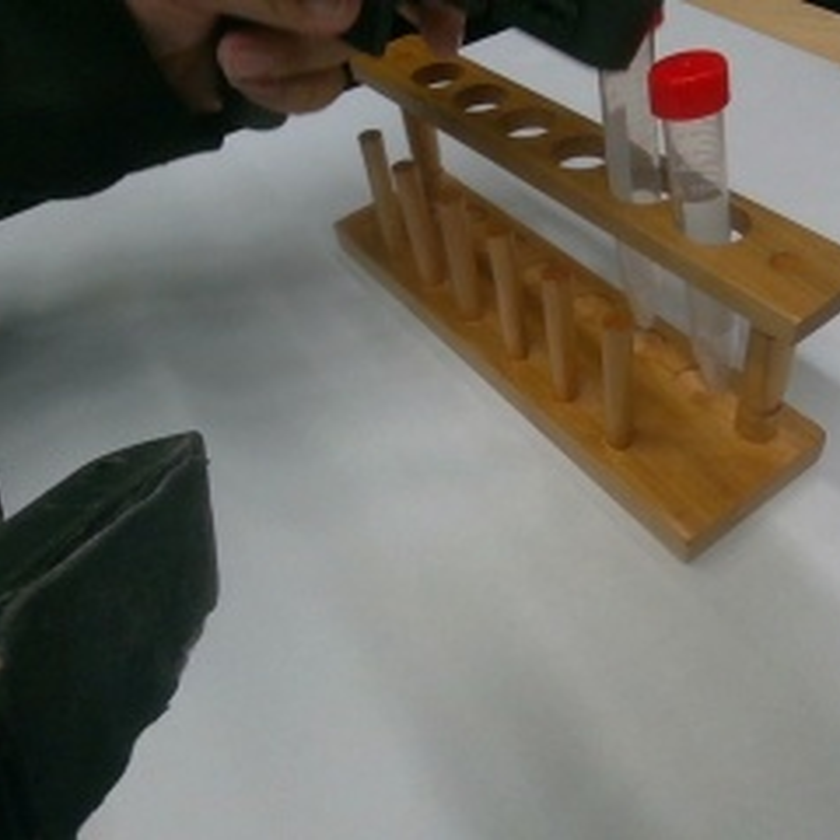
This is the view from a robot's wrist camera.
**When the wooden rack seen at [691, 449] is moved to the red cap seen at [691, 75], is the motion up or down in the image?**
up

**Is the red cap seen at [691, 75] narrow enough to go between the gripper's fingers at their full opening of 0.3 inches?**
No.

